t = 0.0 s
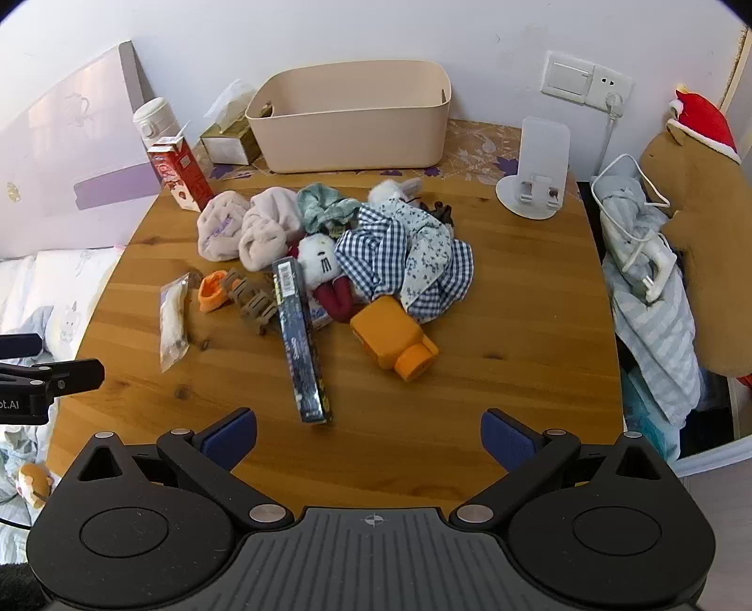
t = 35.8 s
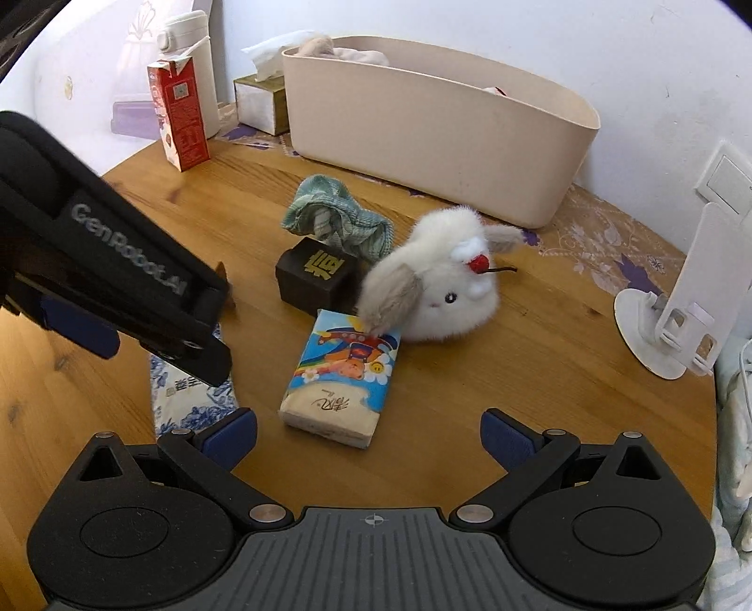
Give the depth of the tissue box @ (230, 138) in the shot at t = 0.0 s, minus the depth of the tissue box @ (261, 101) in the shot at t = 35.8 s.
0.120 m
